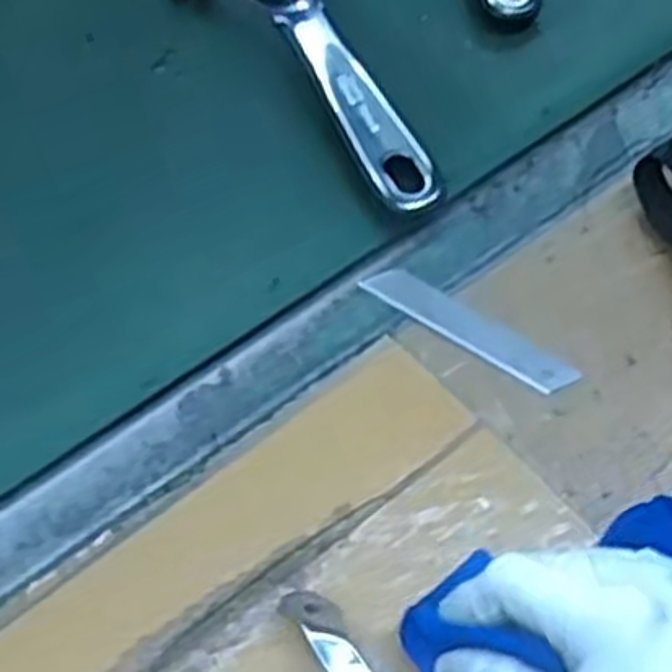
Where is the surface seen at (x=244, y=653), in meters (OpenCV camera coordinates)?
(-0.035, 0.121, 0.400)

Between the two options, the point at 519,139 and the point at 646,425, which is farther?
the point at 519,139

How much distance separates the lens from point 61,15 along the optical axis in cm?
58.3

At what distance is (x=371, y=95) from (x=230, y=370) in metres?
0.16

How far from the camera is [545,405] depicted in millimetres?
461

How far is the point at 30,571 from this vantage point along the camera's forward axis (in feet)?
1.36

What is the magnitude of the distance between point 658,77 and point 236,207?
0.23m

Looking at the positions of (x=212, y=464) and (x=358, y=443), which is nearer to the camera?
(x=212, y=464)

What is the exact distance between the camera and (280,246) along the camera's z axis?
0.51 metres

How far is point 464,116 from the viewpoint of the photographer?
548 millimetres

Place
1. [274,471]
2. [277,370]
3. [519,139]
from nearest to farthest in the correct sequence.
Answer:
1. [277,370]
2. [519,139]
3. [274,471]

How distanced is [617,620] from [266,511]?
1.186 feet

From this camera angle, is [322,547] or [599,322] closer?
[322,547]

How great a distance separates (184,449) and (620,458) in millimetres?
185

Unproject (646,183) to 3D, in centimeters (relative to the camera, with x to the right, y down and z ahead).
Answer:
(14.8, -7.3, 50.8)

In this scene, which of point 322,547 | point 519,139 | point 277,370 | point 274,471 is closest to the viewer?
point 322,547

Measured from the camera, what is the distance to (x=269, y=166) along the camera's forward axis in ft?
1.75

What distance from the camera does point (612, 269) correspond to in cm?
50.1

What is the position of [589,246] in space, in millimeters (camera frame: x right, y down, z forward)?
(121, -42, 507)

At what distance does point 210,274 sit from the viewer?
0.51 meters

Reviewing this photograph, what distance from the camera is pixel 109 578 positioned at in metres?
0.62

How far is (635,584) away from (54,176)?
346 mm

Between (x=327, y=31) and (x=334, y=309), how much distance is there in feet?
0.52
